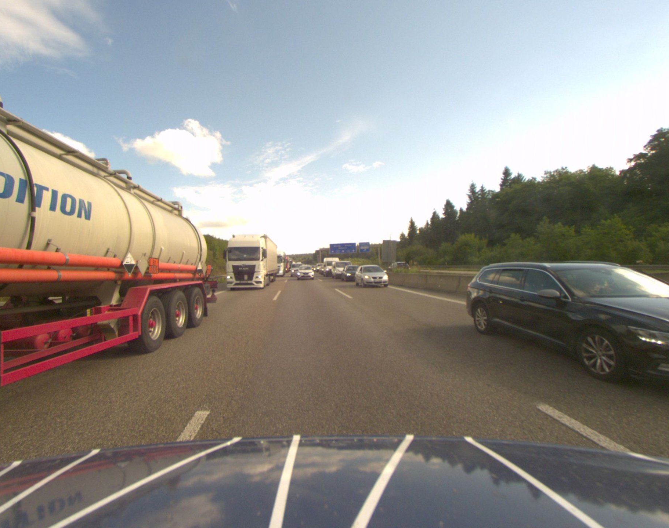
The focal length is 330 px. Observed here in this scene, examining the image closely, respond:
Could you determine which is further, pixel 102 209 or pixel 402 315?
pixel 402 315

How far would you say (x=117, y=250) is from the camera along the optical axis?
511cm

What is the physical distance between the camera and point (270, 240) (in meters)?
26.5

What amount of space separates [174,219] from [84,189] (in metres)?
4.39

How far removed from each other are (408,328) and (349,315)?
273cm

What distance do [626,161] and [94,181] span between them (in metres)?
91.6

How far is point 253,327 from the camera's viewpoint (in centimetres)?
904

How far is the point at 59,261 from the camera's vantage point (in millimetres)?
3895

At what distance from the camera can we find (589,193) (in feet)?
244

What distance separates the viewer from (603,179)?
78214 millimetres

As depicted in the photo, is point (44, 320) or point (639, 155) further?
point (639, 155)

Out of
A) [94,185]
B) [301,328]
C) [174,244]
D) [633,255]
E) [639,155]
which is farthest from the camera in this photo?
[639,155]

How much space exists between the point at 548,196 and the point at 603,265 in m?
53.4

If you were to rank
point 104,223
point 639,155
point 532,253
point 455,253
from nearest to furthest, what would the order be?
point 104,223 < point 532,253 < point 455,253 < point 639,155

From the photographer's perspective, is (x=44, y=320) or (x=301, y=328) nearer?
(x=44, y=320)

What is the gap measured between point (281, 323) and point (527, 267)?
38.0 m

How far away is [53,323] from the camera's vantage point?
5666 millimetres

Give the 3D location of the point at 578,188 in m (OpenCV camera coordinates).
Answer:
(49.24, -15.52, 75.29)

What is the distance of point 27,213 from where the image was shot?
3326mm

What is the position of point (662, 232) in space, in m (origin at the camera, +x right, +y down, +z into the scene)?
(33.27, -3.23, 38.68)

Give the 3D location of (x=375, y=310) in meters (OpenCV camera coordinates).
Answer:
(1.35, 1.65, 11.98)

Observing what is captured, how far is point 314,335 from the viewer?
8.01 meters

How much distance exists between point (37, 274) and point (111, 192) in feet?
10.9
